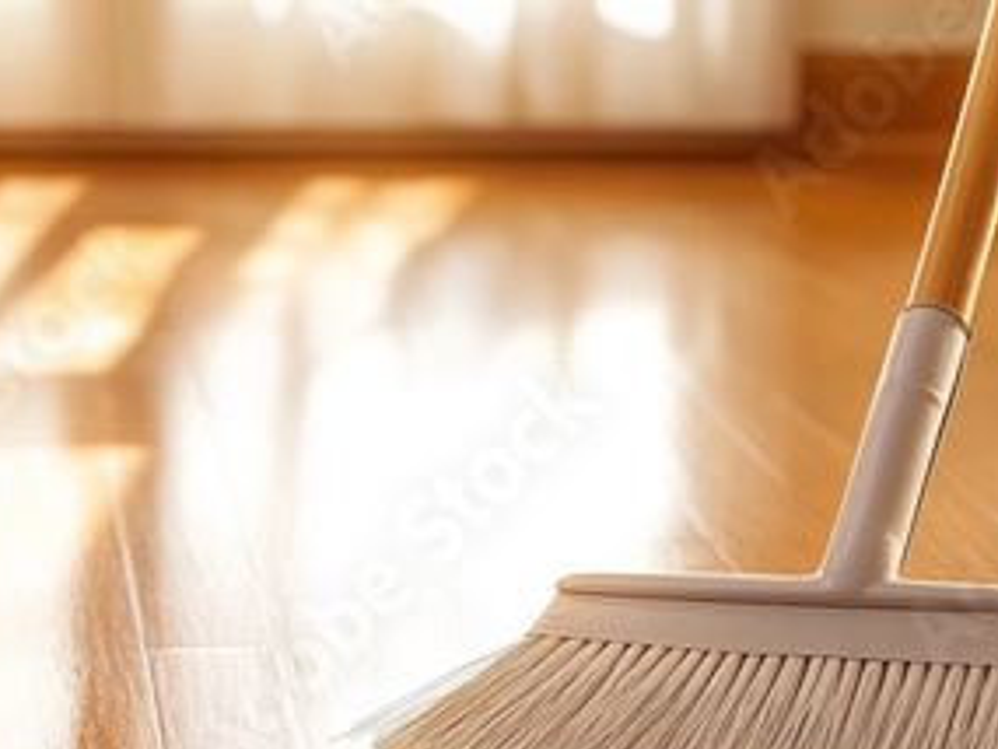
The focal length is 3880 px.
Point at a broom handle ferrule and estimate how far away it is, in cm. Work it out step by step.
Location: (898, 449)
Opposite edges: (849, 593), (940, 306)
Size in the image = √((940 − 849)² + (593 − 306)²) = 301 px
True size ≈ 11.7 cm
Depth = focal length × true size ÷ size in the image = 3880 × 11.7 ÷ 301 = 150.8 cm
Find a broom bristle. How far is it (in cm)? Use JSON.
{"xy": [803, 736], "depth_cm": 144.7}
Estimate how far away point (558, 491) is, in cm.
191.1
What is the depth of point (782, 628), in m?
1.487
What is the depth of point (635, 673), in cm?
148.1
